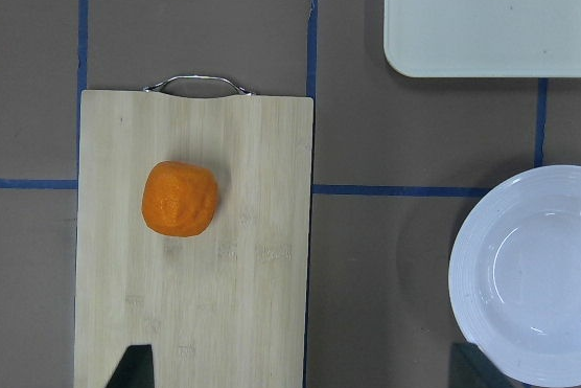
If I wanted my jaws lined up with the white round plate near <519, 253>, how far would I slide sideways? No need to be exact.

Right 26 cm

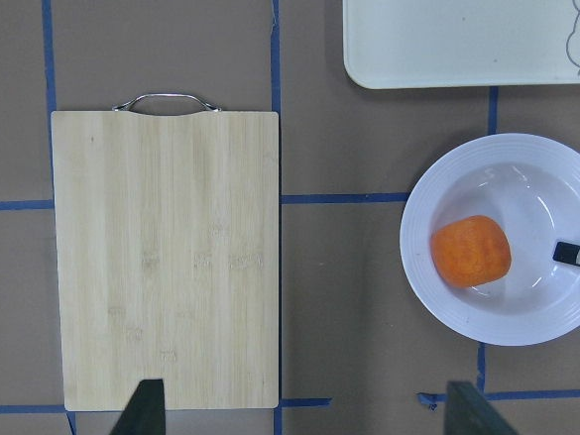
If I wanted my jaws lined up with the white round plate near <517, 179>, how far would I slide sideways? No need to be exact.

Right 26 cm

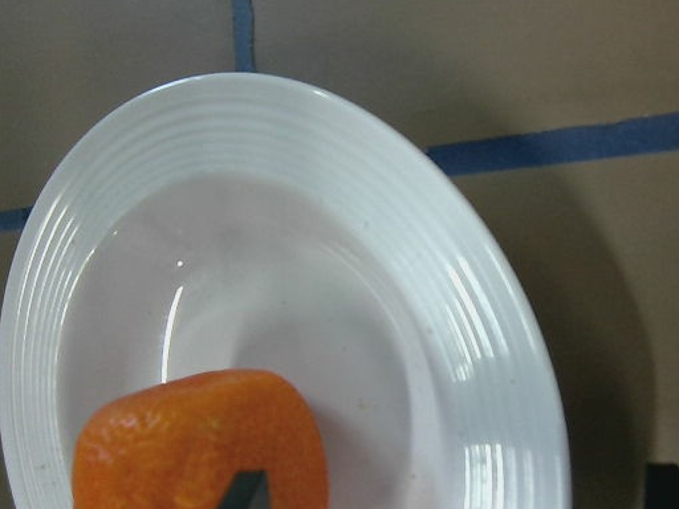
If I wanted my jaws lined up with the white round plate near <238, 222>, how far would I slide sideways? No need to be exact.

Left 7 cm

